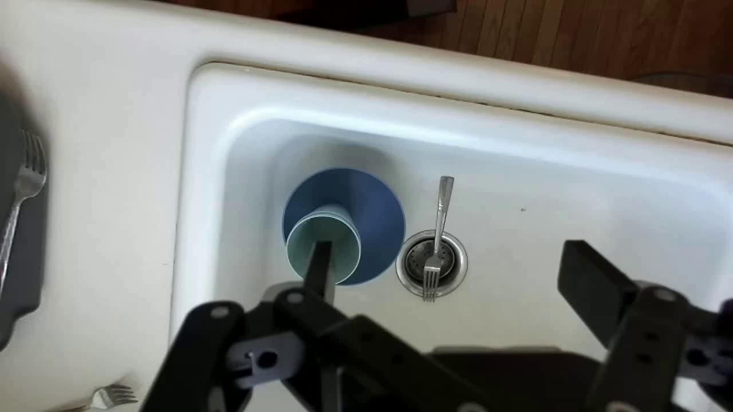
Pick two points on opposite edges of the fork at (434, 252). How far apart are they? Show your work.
Real size ≈ 20.7 cm
Edge pixels: (426, 301), (449, 176)
Size in pixels = √((449 - 426)² + (301 - 176)²) = 127 px
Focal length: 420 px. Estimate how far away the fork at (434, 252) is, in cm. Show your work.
Depth = focal length × real size / size in pixels = 420 × 20.7 / 127 = 68.5 cm
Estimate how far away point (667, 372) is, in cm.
8.0
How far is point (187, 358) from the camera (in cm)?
9.1
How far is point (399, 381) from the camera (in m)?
0.078
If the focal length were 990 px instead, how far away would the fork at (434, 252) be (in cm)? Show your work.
Depth = focal length × real size / size in pixels = 990 × 20.7 / 127 = 161.4 cm
